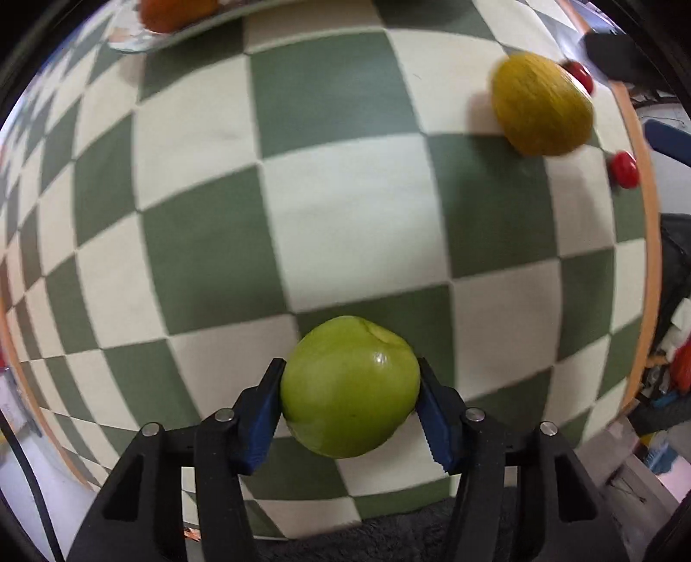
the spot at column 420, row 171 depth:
11 centimeters
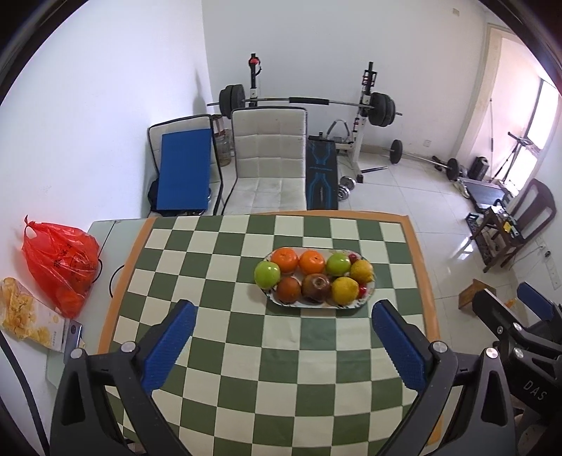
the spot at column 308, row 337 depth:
43 centimeters
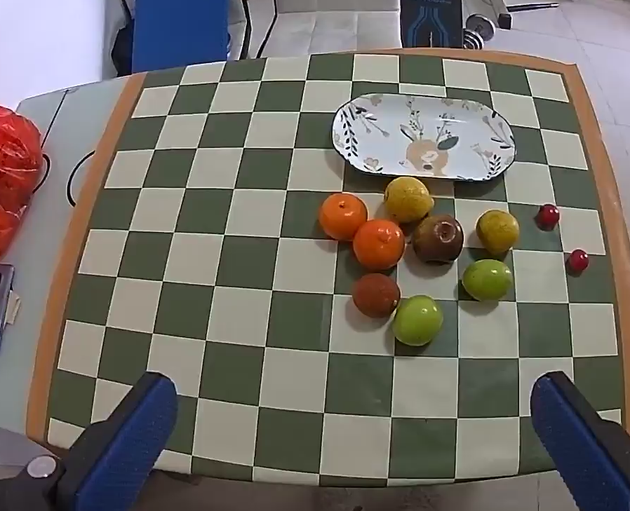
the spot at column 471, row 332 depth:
51 centimeters
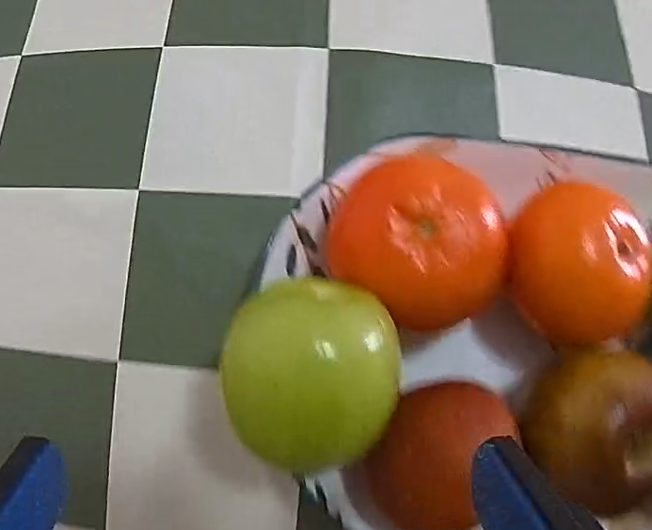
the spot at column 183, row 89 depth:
26 centimeters
